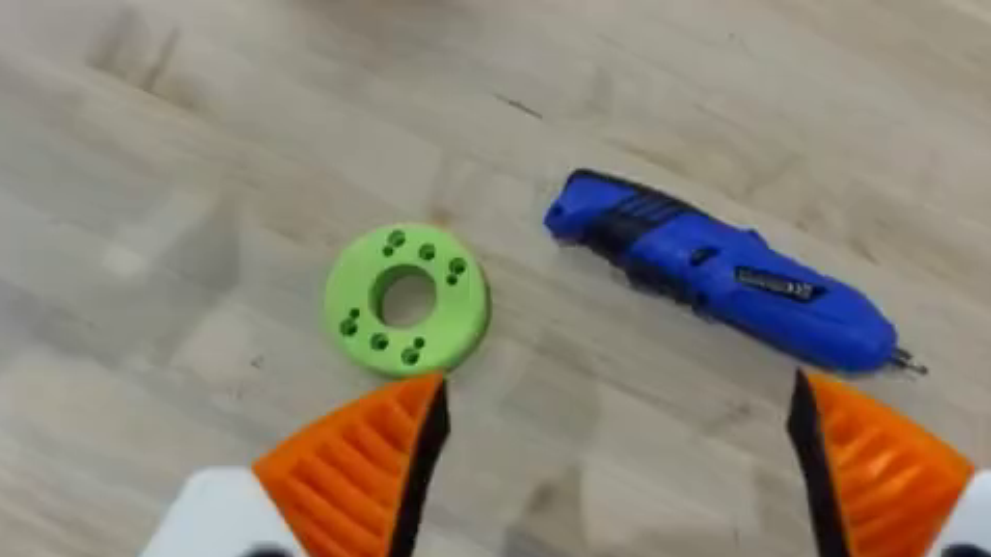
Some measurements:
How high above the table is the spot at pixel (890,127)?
Its height is 0.0 in.
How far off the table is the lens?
The camera is at 16.4 in.
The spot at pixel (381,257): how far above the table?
Its height is 0.7 in.
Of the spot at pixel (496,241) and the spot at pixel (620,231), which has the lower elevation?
It's the spot at pixel (496,241).
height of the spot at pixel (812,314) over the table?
Its height is 1.6 in.
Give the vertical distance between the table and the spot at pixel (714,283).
Its height is 1.4 in.
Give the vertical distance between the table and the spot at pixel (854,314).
Its height is 1.7 in.
